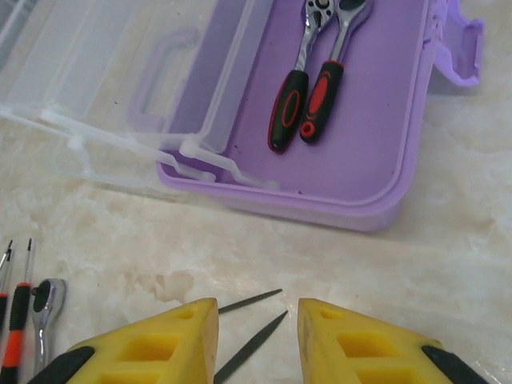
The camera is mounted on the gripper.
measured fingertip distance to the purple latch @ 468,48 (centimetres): 22.3
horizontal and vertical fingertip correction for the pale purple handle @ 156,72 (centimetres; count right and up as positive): -11.4, +4.3
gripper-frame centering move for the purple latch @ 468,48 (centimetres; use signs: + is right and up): +14.0, +7.0
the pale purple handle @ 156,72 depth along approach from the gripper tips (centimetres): 31.7
